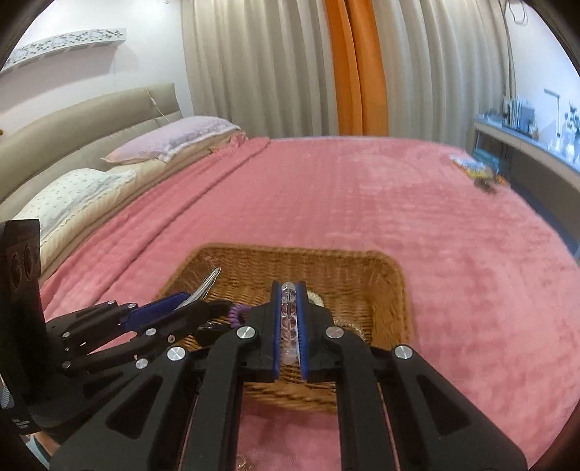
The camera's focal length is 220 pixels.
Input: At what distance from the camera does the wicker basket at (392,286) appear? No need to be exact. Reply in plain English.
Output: It's about 23 centimeters away.
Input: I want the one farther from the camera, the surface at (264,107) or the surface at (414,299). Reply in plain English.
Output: It's the surface at (264,107).
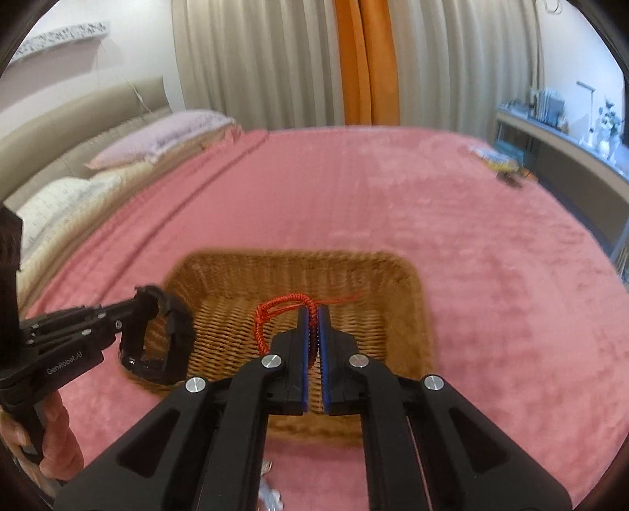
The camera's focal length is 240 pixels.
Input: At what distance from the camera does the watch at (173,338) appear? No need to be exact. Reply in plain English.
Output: It's about 15 centimeters away.
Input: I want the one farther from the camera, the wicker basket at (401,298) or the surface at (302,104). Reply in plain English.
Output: It's the surface at (302,104).
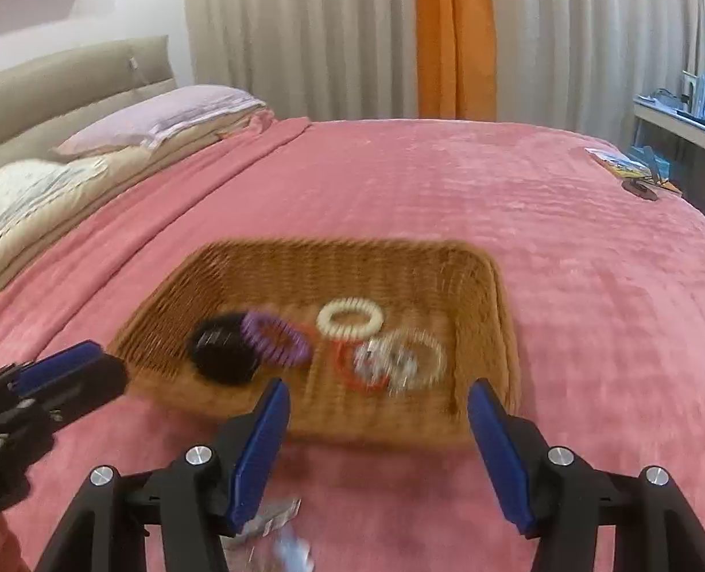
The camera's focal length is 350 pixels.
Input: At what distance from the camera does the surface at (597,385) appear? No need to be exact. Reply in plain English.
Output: It's about 22 centimeters away.
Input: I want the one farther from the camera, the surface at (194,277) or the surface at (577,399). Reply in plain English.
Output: It's the surface at (194,277).
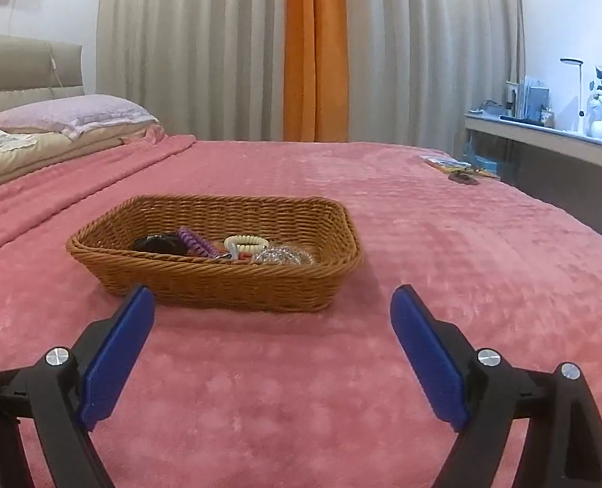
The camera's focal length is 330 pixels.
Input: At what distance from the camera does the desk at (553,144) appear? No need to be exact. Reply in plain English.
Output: It's about 111 centimeters away.
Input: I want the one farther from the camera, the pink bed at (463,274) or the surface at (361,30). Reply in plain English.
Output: It's the surface at (361,30).
